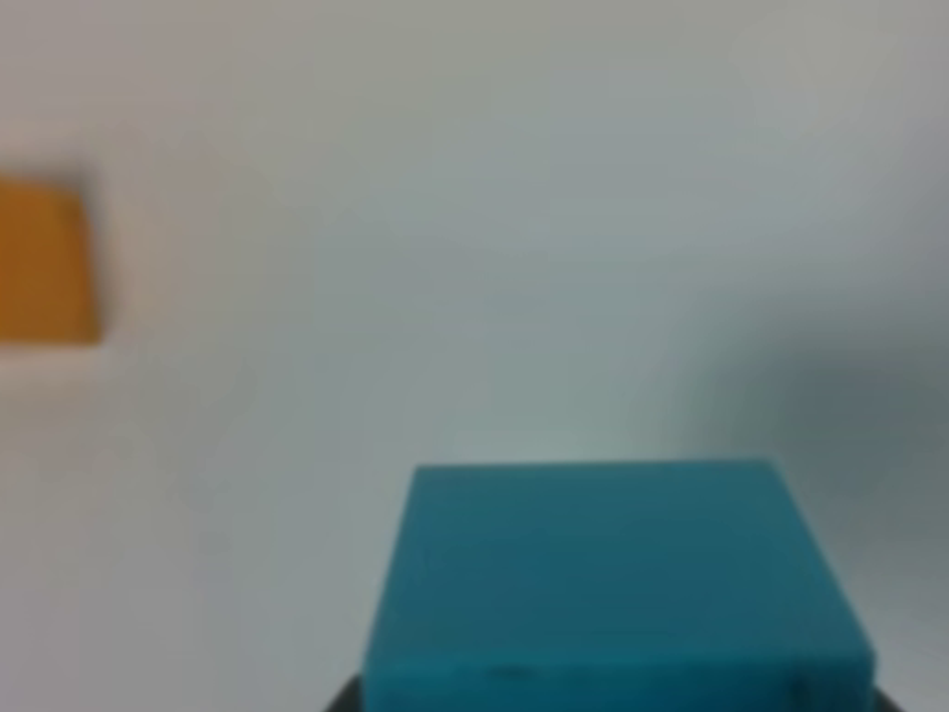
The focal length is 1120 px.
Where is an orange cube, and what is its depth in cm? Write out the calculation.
Position in the image: (24, 230)
Edges: (30, 183), (30, 341)
Size in pixels = 341 − 183 = 158 px
True size ≈ 3.9 cm
Depth = focal length × true size ÷ size in pixels = 1120 × 3.9 ÷ 158 = 27.6 cm
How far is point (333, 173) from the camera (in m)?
0.273
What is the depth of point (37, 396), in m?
0.291
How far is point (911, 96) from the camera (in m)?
0.245
